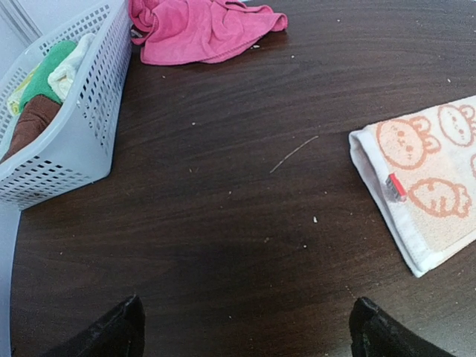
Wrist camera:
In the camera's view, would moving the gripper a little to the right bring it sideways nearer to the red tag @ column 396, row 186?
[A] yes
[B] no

A

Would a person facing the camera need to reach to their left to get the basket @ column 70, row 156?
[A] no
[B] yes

A

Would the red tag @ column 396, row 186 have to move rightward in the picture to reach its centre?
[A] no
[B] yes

A

